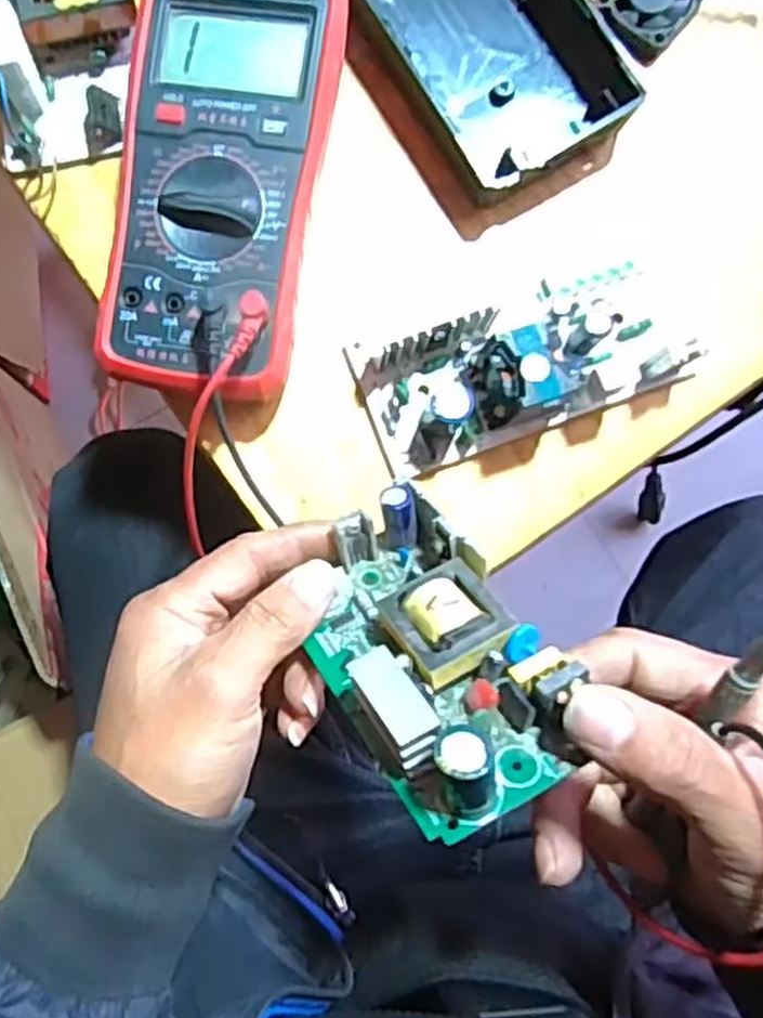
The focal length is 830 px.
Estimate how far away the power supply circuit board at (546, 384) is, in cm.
36.6
